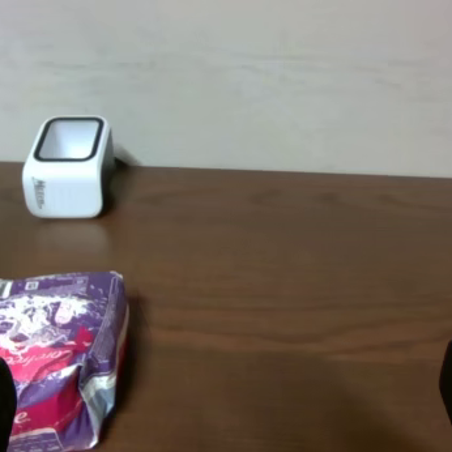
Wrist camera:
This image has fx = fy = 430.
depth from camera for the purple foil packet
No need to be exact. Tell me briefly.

0.25 metres or so.

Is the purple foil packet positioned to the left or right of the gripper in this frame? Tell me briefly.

Left!

